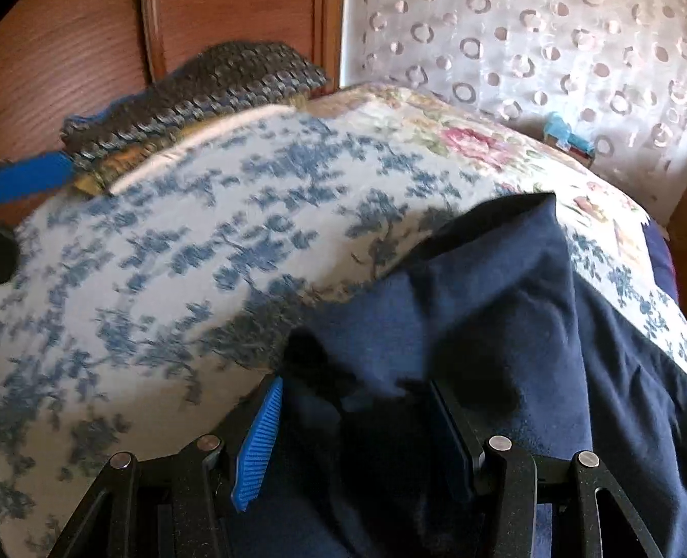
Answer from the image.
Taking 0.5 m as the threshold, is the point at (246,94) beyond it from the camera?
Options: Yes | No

No

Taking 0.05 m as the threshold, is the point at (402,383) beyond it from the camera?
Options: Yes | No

Yes

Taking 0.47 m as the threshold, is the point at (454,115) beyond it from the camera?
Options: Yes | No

Yes

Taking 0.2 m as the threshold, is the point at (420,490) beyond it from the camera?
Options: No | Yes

No

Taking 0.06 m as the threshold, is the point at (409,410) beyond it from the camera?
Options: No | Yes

Yes

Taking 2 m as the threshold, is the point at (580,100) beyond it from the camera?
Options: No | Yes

No

